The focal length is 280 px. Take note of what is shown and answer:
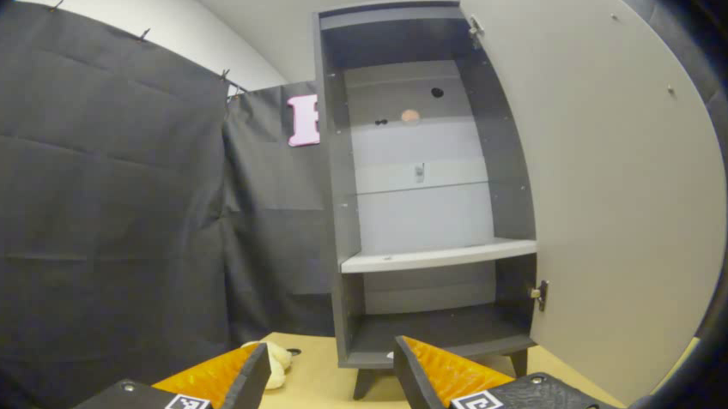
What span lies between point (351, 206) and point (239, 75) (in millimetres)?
1780

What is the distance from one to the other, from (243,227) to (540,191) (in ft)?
3.28

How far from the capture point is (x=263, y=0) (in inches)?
53.73

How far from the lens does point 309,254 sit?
0.99 metres

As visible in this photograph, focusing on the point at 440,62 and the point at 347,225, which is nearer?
the point at 347,225

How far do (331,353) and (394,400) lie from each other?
0.28 meters

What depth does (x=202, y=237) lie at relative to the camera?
904 millimetres

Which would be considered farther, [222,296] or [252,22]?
[252,22]

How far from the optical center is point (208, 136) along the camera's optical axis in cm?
101.5

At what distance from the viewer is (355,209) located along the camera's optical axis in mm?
641

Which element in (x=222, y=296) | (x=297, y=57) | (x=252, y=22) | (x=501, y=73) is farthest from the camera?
(x=297, y=57)

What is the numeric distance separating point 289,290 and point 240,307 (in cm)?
23.9

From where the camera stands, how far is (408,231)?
2.244 feet

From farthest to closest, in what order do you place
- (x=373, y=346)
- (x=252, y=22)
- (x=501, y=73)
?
(x=252, y=22) → (x=373, y=346) → (x=501, y=73)

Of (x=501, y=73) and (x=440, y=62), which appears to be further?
(x=440, y=62)

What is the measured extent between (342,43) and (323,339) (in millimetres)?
944

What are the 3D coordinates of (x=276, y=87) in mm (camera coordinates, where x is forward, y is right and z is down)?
(1216, -430, -677)

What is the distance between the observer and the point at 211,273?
90.0cm

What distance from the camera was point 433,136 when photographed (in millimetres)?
680

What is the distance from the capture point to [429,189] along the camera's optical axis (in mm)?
678

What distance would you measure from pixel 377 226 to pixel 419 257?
0.27 metres

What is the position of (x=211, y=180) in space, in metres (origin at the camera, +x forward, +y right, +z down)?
(1.000, -0.624, -0.113)

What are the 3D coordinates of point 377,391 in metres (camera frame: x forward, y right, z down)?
(0.447, 0.042, 0.441)
